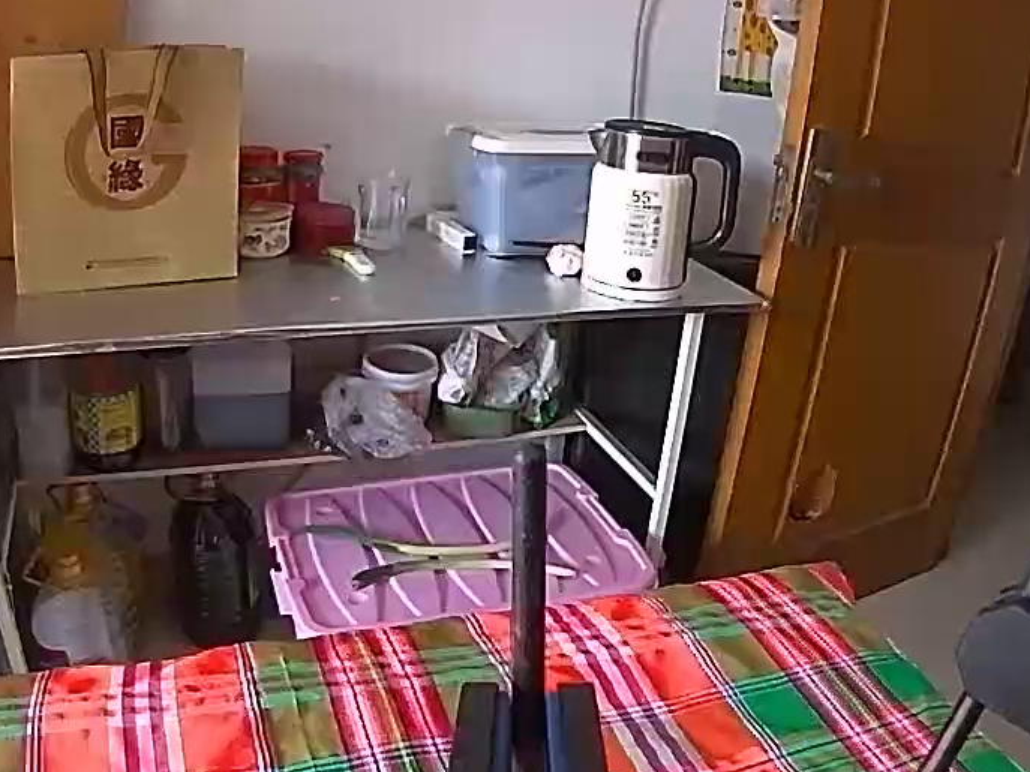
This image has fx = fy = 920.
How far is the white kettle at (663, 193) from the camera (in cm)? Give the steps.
Physical span ≈ 24.3 cm
Edges: (656, 299), (668, 124)
Span in pixels = sqrt((668 - 656)^2 + (299 - 124)^2) = 175 px
Depth = focal length * physical span / span in pixels = 920 * 24.3 / 175 = 127.7 cm
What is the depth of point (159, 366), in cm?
134.4
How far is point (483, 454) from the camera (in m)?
1.603
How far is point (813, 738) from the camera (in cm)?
55.2
